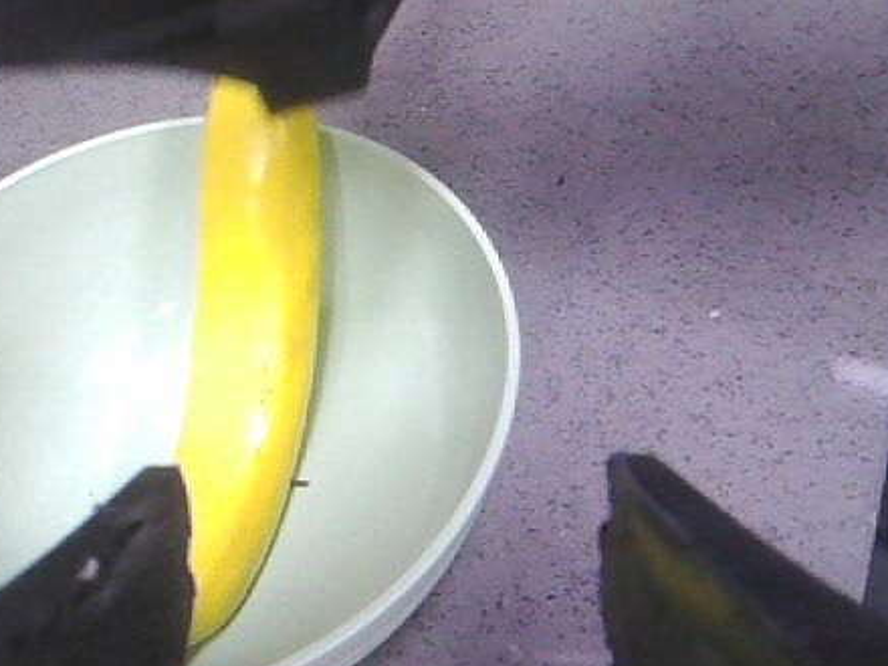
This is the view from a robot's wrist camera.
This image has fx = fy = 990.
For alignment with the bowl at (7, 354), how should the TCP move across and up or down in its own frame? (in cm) The alignment correction needed for the bowl at (7, 354) in the gripper frame is 12.7 cm left and 6.6 cm down.
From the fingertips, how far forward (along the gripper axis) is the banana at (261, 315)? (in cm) About 19.6 cm.
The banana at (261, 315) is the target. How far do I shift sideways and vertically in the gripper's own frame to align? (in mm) Move the gripper 38 mm left and 45 mm down.
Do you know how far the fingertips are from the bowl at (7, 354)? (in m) The gap is 0.257 m.
